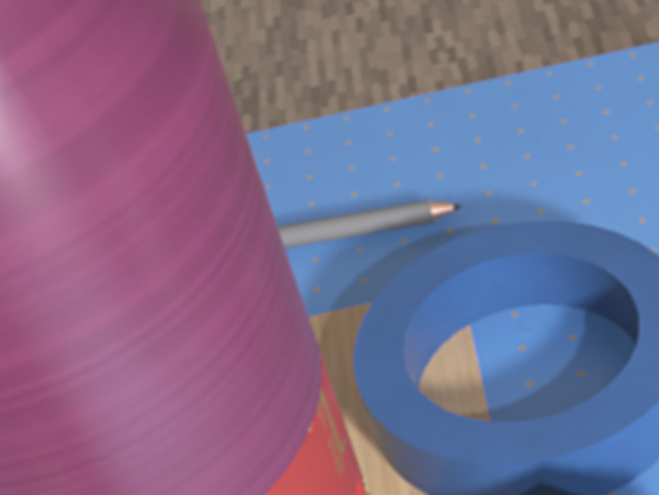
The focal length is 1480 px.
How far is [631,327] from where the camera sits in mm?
484

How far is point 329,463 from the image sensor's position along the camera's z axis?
28.5 centimetres

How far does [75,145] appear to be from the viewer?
0.699ft

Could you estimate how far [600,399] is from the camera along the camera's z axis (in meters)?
0.439

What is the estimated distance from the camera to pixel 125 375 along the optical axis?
233mm

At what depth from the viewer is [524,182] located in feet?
1.858

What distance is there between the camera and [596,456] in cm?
43.0

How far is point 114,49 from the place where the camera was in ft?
0.719
